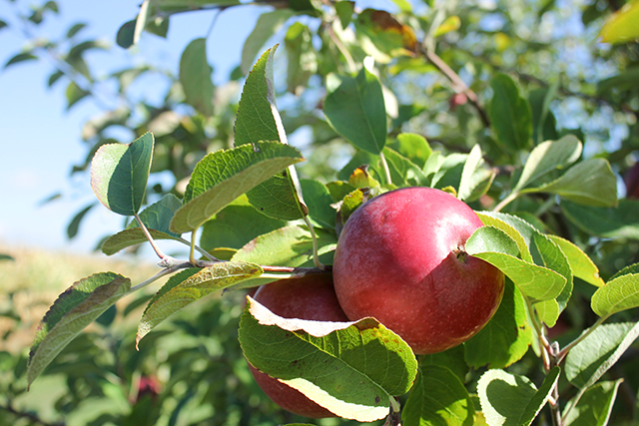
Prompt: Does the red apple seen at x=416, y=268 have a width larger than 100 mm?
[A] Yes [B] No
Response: B

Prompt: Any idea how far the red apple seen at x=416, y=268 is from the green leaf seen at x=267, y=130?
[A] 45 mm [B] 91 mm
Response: B

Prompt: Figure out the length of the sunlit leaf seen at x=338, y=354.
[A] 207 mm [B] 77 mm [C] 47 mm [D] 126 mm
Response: B

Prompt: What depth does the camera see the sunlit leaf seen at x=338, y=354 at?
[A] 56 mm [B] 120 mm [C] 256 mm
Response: C

